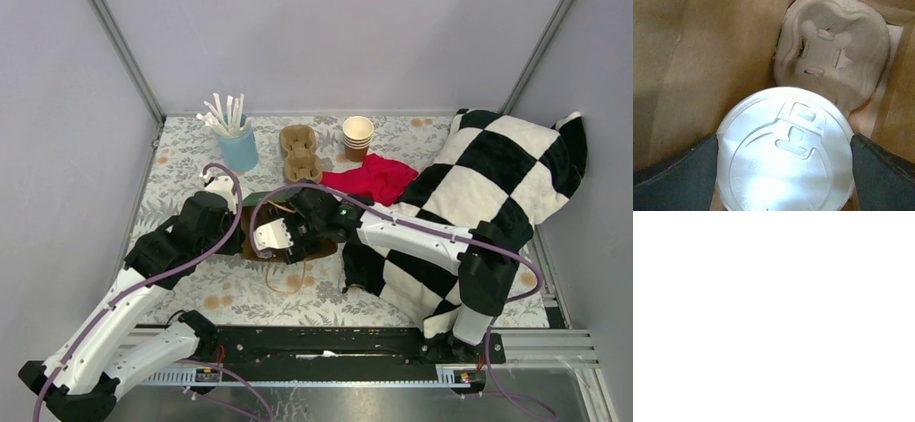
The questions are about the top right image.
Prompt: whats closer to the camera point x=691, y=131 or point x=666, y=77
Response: point x=666, y=77

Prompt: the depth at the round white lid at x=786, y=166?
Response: about 14.3 centimetres

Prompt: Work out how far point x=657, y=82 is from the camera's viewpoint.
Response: about 9.8 centimetres

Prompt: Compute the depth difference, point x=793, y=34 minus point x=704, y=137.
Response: about 6.6 centimetres

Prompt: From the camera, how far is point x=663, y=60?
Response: about 9.7 centimetres

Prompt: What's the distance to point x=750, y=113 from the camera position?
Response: about 14.2 centimetres

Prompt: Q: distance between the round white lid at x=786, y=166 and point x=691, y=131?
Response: about 5.4 centimetres

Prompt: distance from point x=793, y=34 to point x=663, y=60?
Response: about 12.9 centimetres

